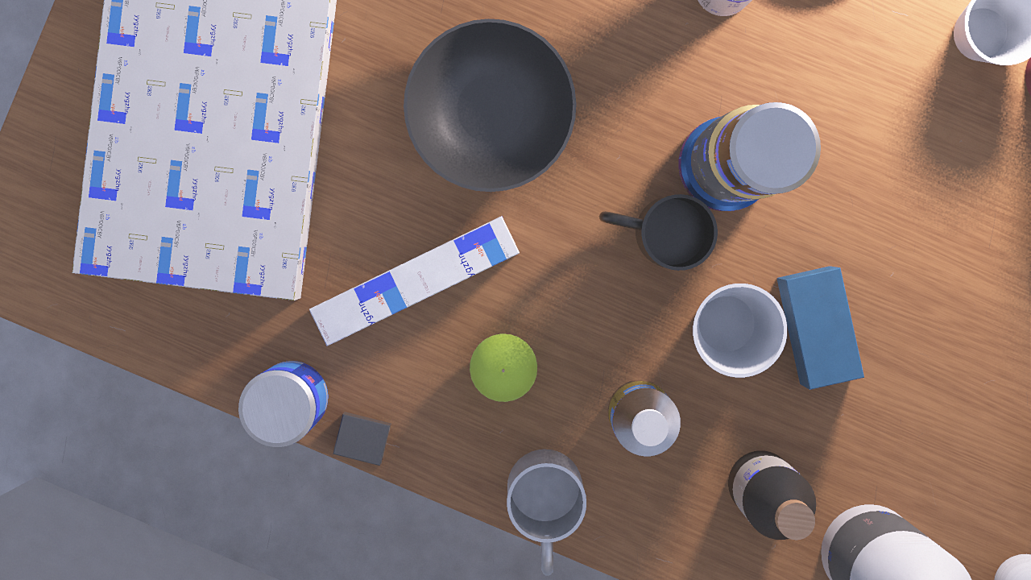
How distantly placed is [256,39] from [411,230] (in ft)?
0.731

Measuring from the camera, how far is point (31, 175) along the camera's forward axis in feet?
5.924

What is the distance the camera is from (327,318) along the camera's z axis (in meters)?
1.764

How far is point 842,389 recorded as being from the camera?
1.812m

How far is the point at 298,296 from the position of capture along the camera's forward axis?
1.787m

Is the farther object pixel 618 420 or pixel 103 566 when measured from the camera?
pixel 103 566

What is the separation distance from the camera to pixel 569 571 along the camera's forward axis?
2761 millimetres

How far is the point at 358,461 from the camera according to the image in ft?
5.954

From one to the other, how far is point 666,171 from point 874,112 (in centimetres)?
19.7

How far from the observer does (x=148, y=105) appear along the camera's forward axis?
5.736 feet

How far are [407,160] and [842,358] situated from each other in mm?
430

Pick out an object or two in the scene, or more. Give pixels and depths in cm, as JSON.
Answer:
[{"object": "bottle", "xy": [643, 418], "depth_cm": 166.3}, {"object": "mug", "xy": [545, 499], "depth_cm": 181.2}]

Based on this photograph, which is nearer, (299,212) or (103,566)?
(299,212)

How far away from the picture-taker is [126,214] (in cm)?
175.2

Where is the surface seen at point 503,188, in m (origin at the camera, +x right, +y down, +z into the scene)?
(-0.011, -0.089, 1.751)

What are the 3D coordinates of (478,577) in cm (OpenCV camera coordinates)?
(-5.2, 40.0, 276.1)

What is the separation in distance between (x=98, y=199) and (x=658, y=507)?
57.6cm

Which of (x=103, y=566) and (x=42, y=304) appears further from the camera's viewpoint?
(x=103, y=566)
